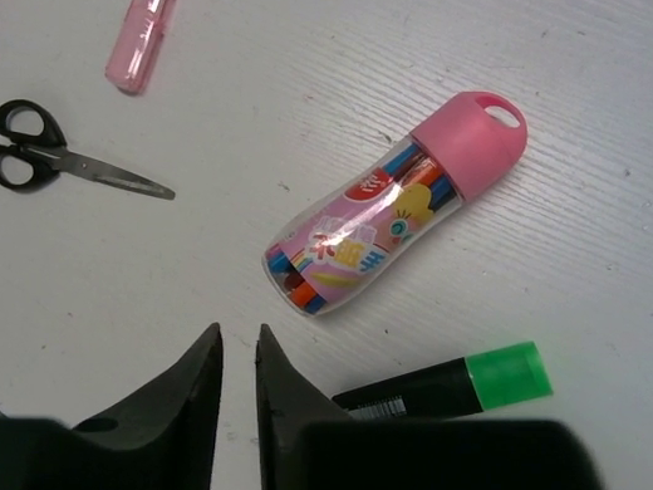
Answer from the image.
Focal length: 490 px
Ignoring sideways offset, the black green-capped marker at [481, 382] is ahead of the fingertips along the approach axis by 29mm.
Ignoring sideways offset, the translucent pink bottle at [348, 238] is ahead of the fingertips along the approach axis by 78mm.
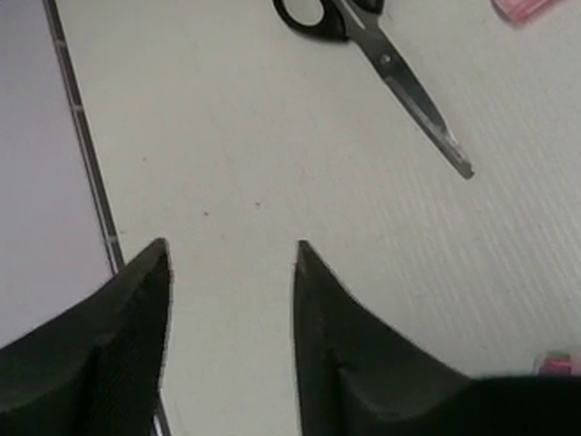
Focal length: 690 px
Ignoring sideways offset, the scissors at [352, 2] are ahead of the fingertips along the approach axis by 215mm.
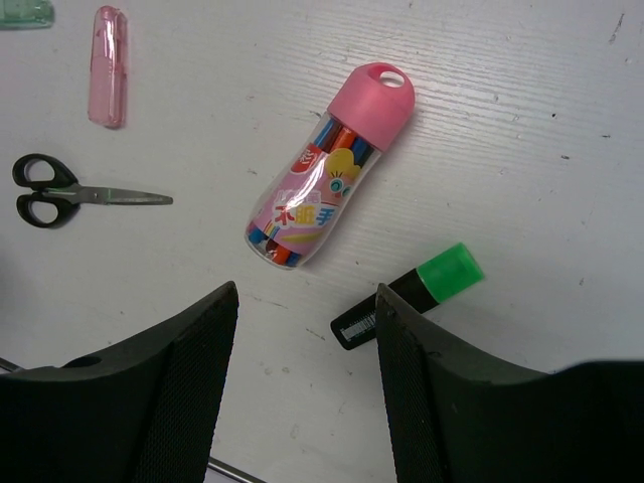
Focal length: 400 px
Ignoring sideways offset, the green marker at [23, 17] is ahead of the fingertips along the approach axis by 256mm.
